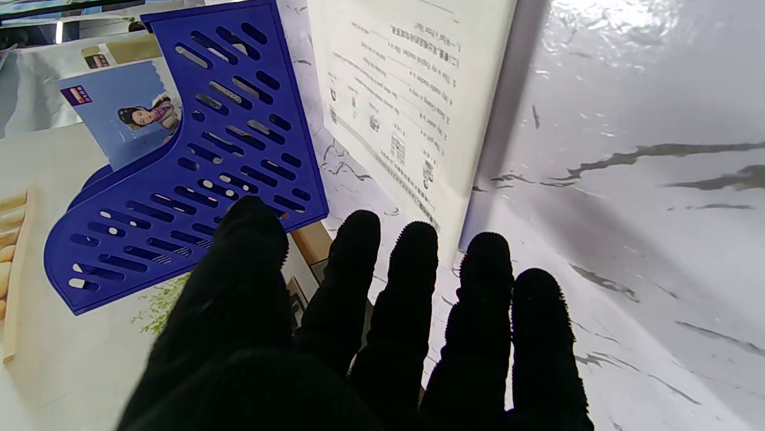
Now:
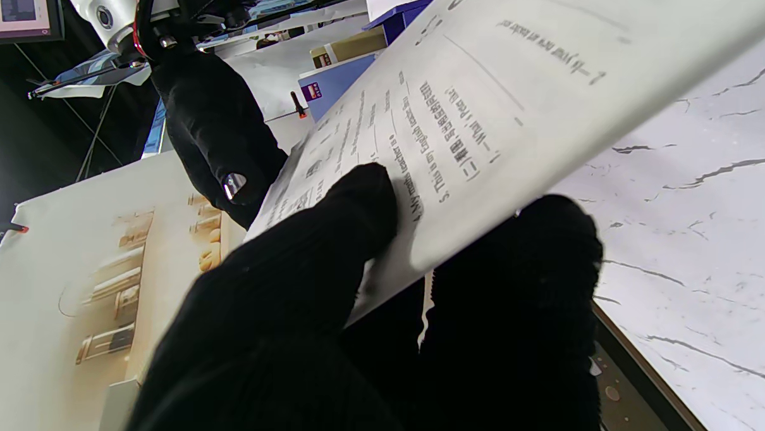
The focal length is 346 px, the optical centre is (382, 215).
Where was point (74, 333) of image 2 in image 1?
out of view
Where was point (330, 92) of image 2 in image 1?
[104, 96]
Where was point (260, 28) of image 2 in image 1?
[107, 11]
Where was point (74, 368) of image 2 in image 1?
out of view
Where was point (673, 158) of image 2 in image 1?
[384, 188]
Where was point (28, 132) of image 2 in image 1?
out of view
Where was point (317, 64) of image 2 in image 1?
[91, 65]
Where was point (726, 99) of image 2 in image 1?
[395, 140]
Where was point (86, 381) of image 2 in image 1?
out of view
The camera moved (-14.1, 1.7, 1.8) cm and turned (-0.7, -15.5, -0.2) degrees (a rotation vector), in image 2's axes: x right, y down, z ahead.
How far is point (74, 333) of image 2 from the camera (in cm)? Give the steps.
In image 1: out of view, so can't triangulate
Depth ≈ 72.2 cm
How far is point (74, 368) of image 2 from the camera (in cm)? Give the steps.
In image 1: out of view, so can't triangulate
Depth ≈ 66.3 cm
